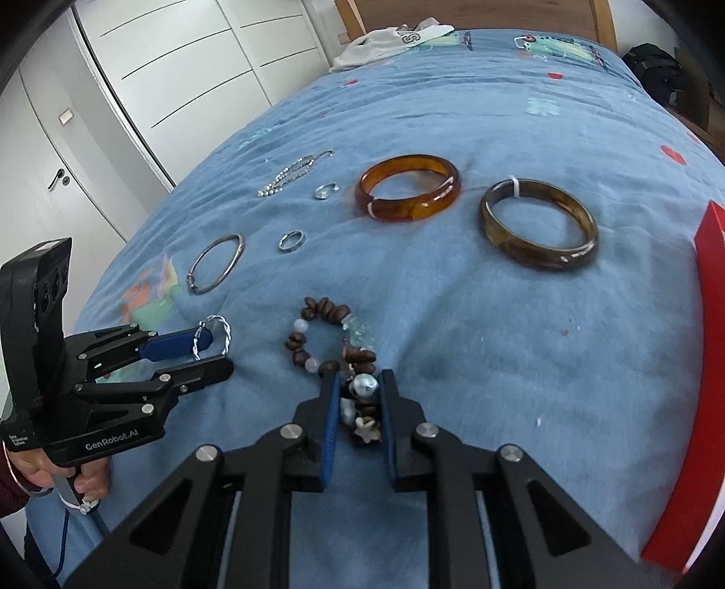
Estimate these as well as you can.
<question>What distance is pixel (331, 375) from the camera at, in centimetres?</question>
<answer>11.1 centimetres</answer>
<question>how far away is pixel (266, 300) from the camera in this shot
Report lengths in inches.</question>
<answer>6.8 inches</answer>
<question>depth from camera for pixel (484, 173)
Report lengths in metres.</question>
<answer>0.168 metres</answer>
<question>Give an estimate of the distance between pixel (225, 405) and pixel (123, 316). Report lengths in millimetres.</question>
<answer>264 millimetres</answer>
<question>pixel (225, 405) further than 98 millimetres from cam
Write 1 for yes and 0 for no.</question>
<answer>1</answer>
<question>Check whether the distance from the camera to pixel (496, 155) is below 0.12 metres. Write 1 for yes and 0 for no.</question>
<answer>0</answer>
